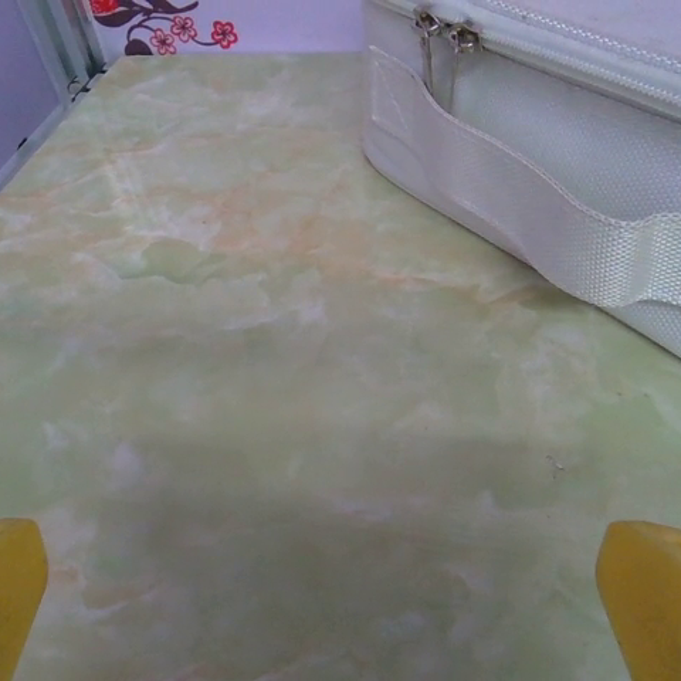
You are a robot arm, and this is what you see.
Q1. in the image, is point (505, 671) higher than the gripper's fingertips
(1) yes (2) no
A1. (2)

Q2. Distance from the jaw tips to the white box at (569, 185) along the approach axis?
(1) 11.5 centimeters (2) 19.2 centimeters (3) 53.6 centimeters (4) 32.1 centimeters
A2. (1)

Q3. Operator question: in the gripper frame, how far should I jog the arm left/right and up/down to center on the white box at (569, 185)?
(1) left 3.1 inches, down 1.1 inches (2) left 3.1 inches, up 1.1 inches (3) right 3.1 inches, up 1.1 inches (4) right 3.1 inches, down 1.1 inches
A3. (3)

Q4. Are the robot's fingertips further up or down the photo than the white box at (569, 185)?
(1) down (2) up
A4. (1)

